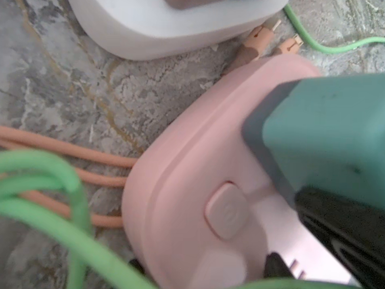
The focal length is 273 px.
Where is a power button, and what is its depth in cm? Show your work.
Pixel: (227, 209)
Opposite edges: (211, 230), (243, 193)
Span in pixels = √((243 - 211)² + (230 - 193)²) = 49 px
Actual span ≈ 1.5 cm
Distance = focal length · actual span / span in pixels = 273 · 1.5 / 49 = 8.4 cm
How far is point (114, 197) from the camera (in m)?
0.10
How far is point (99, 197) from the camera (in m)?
0.10
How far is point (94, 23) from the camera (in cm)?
9.2
